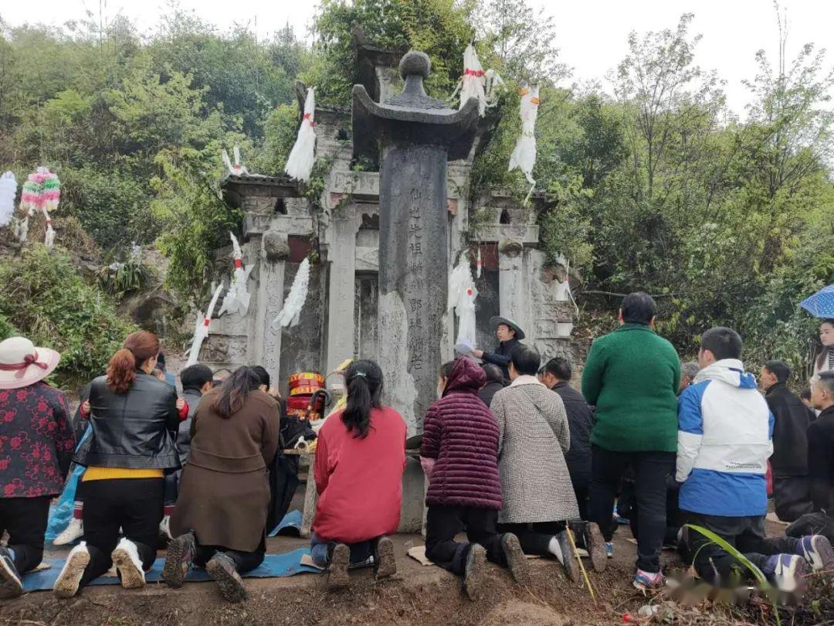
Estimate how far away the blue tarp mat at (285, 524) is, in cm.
554.3
